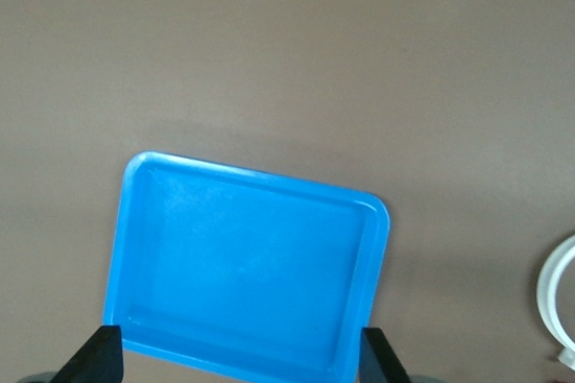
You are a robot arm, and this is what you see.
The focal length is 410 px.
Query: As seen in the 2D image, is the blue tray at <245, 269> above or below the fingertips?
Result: Above.
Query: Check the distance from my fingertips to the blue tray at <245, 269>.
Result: Around 36.7 cm.
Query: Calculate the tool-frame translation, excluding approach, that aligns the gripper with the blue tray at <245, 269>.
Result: Left 1.7 cm, then down 6.5 cm.
